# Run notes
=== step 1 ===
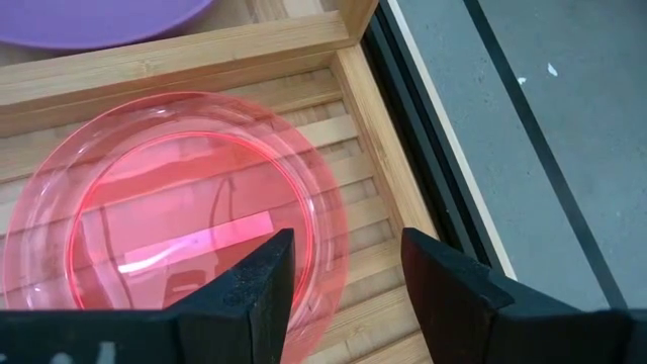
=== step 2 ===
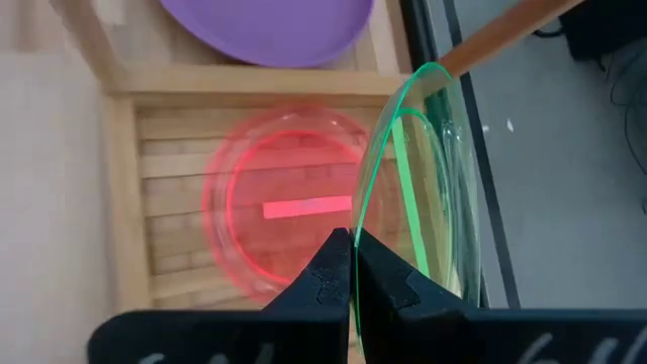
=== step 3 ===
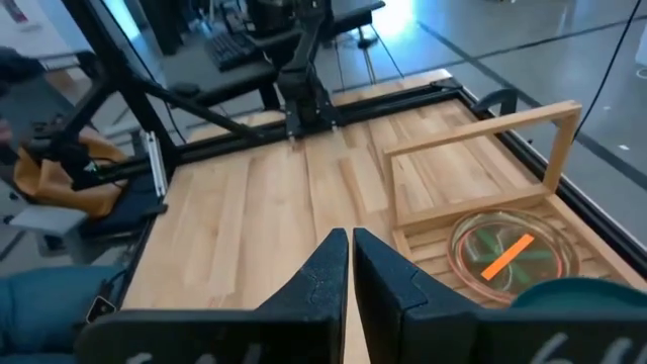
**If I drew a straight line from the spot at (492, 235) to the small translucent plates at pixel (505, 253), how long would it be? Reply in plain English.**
The 3D distance between the spot at (492, 235) and the small translucent plates at pixel (505, 253) comes to 3.4 cm.

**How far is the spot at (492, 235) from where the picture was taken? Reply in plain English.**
The spot at (492, 235) appears at a camera distance of 47.8 cm.

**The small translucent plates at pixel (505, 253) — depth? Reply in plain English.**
The photo places the small translucent plates at pixel (505, 253) at a depth of 45.2 cm.

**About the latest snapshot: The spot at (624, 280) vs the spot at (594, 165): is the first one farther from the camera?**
no

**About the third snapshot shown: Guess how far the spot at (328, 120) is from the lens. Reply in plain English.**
The estimated depth of the spot at (328, 120) from the camera is 78.7 cm.

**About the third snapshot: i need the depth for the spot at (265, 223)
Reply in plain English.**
Measured from the camera, the spot at (265, 223) is 60.2 cm away.

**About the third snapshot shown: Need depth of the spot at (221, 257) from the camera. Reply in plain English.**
The spot at (221, 257) lies at roughly 56.2 cm from the camera.

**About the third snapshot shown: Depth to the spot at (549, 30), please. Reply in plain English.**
The camera sees the spot at (549, 30) at a depth of 303.5 cm.

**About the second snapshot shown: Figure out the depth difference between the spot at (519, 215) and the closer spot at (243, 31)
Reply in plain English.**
Along the optical axis, the spot at (519, 215) is offset behind the spot at (243, 31) by 126.4 cm.

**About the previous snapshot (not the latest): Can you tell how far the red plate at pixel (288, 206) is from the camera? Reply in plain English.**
The red plate at pixel (288, 206) is at a depth of 25.5 cm.

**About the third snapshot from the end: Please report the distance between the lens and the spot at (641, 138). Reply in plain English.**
The depth of the spot at (641, 138) is 138.5 cm.

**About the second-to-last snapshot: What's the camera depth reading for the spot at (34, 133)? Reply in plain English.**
The z-distance from the camera to the spot at (34, 133) is 20.5 cm.

